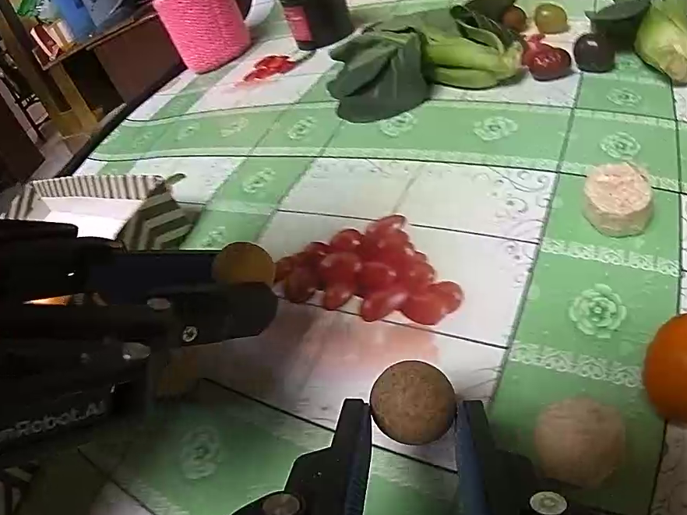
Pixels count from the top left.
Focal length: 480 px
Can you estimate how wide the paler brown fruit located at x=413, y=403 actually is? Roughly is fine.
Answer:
2cm
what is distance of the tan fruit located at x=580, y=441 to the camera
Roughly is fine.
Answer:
12cm
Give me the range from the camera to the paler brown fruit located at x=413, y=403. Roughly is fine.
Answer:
12cm
